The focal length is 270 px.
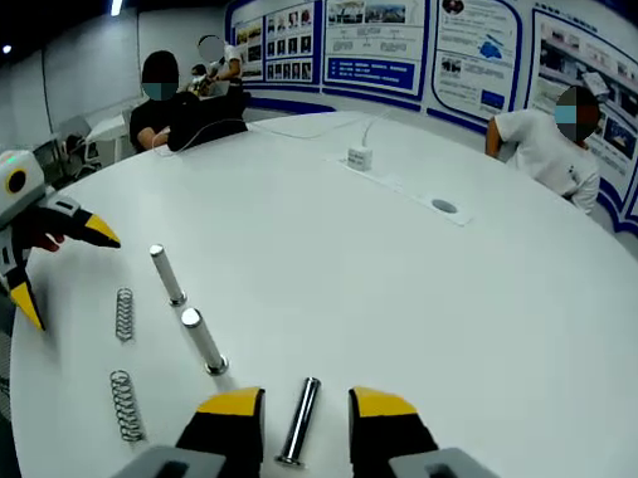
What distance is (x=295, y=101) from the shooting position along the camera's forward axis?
9.545 ft

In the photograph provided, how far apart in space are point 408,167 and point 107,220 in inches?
21.11

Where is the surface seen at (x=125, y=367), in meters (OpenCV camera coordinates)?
(-0.146, 0.094, 0.143)

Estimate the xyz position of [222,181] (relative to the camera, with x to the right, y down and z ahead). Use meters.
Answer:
(-0.154, -0.094, 0.400)

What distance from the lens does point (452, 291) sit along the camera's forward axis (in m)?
0.228

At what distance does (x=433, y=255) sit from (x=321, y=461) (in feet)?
0.747

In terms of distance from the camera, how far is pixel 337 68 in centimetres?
226.9

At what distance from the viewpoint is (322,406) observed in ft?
0.462

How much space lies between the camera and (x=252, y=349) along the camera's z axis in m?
0.172

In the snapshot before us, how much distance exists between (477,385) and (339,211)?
24.8 centimetres

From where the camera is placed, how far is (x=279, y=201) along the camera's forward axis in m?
0.347

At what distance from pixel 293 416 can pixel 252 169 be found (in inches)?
15.76

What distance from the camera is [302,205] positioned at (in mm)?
340

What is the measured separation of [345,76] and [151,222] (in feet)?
8.388

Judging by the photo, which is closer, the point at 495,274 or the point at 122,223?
the point at 495,274

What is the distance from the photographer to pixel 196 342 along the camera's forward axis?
13.1 centimetres

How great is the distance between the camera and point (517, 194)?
0.480 m

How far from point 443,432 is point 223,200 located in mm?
356

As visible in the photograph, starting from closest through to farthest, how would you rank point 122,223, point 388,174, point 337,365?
point 337,365 → point 122,223 → point 388,174

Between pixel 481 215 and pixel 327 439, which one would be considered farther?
pixel 481 215

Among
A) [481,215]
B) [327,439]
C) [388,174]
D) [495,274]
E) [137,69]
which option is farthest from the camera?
[137,69]

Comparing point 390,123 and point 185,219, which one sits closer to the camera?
point 185,219

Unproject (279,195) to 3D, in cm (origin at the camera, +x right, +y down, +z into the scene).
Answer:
(-5.3, -6.0, 36.2)
